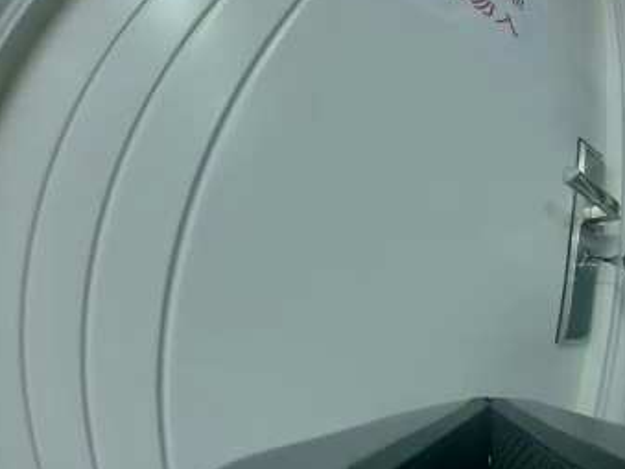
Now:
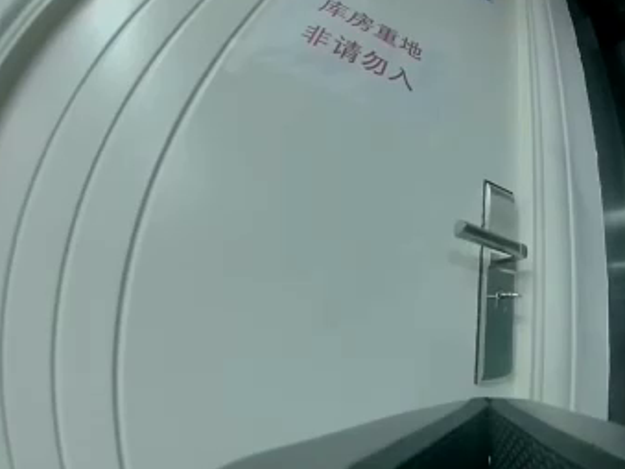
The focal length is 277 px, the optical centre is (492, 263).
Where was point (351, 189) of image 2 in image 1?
[460, 122]
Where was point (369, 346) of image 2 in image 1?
[466, 288]
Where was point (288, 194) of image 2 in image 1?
[397, 116]
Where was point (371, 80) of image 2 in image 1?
[479, 19]
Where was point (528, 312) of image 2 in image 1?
[610, 278]
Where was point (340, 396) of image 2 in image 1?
[431, 338]
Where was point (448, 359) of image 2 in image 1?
[536, 313]
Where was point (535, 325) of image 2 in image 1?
[615, 293]
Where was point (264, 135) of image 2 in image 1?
[374, 52]
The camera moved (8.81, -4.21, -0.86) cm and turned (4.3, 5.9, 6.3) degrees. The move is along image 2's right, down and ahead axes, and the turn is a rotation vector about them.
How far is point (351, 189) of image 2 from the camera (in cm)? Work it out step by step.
In image 1: (460, 122)
Lens distortion: too large to triangulate
Depth by eye ≈ 31.2 cm
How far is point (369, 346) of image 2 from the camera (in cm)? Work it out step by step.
In image 1: (466, 288)
Lens distortion: too large to triangulate
Depth by eye ≈ 29.8 cm
